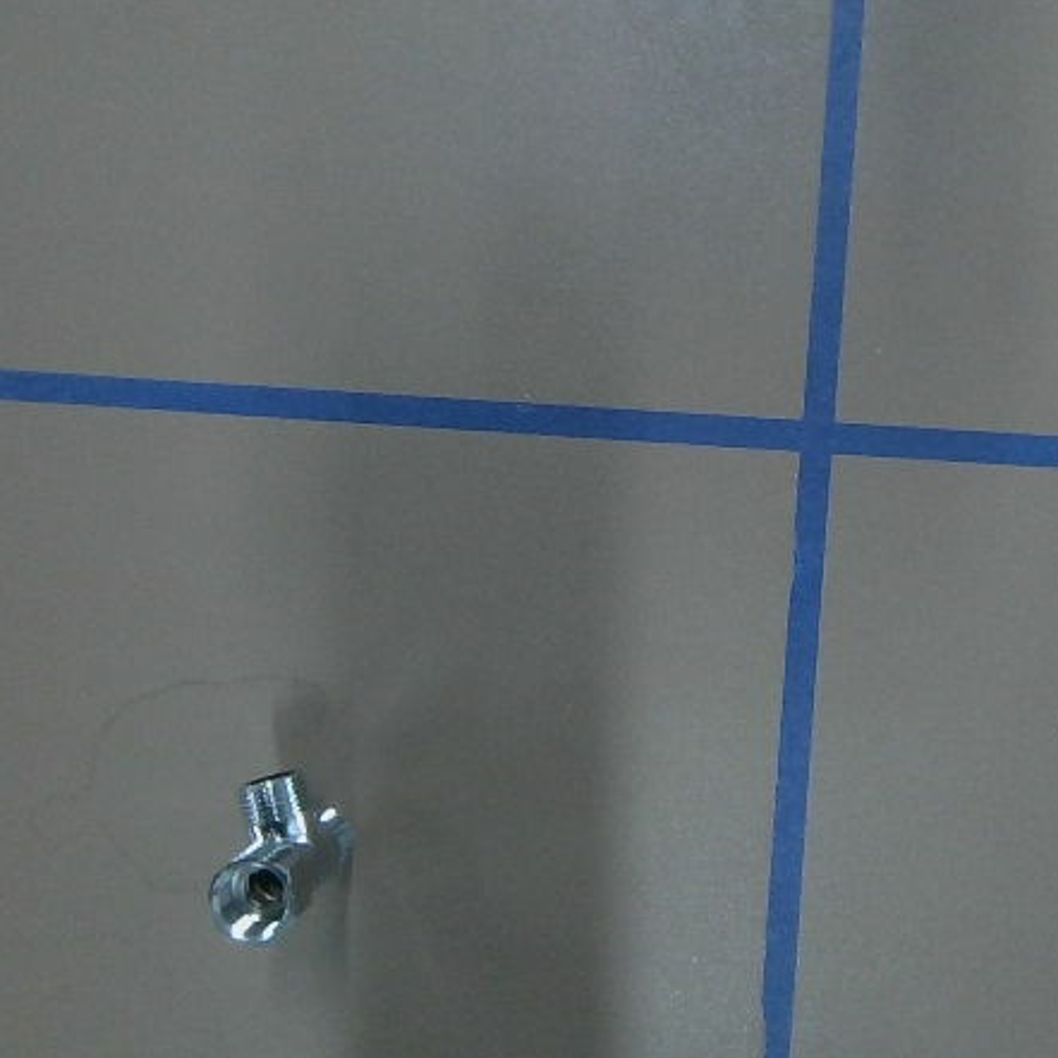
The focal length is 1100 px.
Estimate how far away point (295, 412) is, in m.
0.361
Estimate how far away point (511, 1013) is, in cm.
35.7
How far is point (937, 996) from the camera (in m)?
0.348
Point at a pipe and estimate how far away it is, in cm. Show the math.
Position in the image: (276, 865)
Opposite edges: (256, 945), (307, 793)
Size in pixels = √((307 − 256)² + (945 − 793)²) = 160 px
Real size ≈ 4.4 cm
Depth = focal length × real size ÷ size in pixels = 1100 × 4.4 ÷ 160 = 30.2 cm
